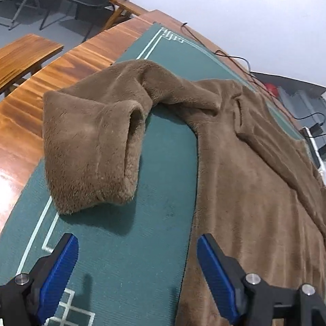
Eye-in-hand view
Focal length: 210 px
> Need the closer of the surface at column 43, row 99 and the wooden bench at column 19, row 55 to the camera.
the surface at column 43, row 99
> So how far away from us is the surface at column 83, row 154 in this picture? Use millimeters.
160 millimeters
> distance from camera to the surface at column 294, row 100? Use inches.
75.9 inches
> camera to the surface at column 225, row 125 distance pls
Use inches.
14.1 inches
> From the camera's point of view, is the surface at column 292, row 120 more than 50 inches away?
no
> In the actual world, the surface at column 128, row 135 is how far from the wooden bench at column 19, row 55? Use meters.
0.778 meters
